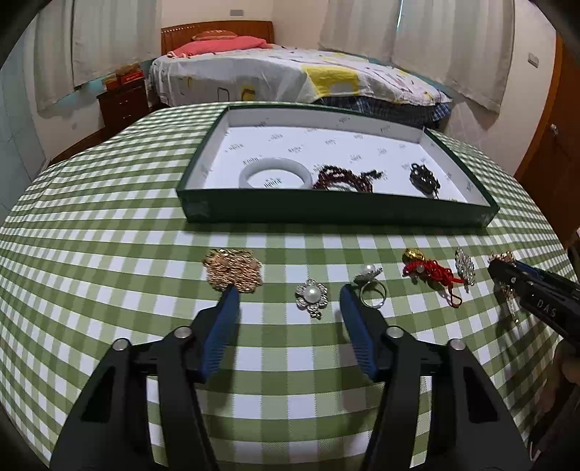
- Work out how far the small pearl flower brooch located at (311, 294) is from the camera's viewpoint.
Options: 63 millimeters | 30 millimeters | 134 millimeters | 14 millimeters
- 134 millimeters
- Work out how far the bed located at (290, 76) is from the rhinestone brooch located at (465, 266).
Options: 2233 millimeters | 876 millimeters | 549 millimeters | 1399 millimeters
- 549 millimeters
- Please report how much more distance separates the camera from the dark nightstand located at (123, 105) than from the bed located at (290, 76).
Options: 822 millimeters | 1796 millimeters
- 822 millimeters
- Which is farther out, the green tray located at (337, 214) or the spot at pixel (305, 365)?
Options: the green tray located at (337, 214) | the spot at pixel (305, 365)
- the green tray located at (337, 214)
- Give the depth of the rhinestone brooch located at (465, 266) relative to the camera.
Options: 297 millimeters | 152 millimeters | 582 millimeters
- 152 millimeters
- Depth estimate for the red tassel charm located at (428, 270), please.
Options: 144 millimeters | 316 millimeters
- 144 millimeters
